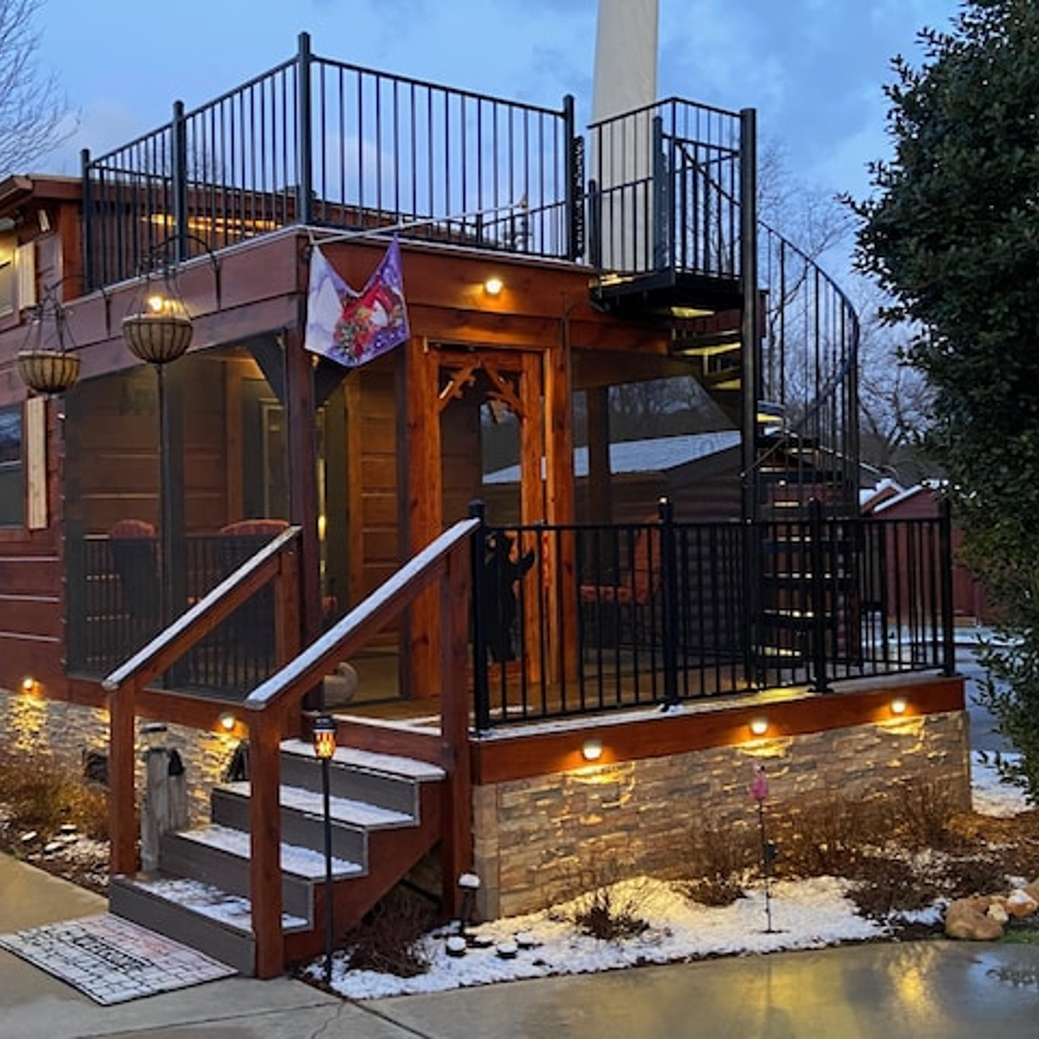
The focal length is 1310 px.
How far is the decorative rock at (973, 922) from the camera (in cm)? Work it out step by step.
Edges: (943, 922), (1004, 922)
Physical size ≈ 25.4 cm
Size in pixels = 1004 - 943 = 61 px
Distance = focal length * physical size / size in pixels = 1310 * 25.4 / 61 = 545.5 cm
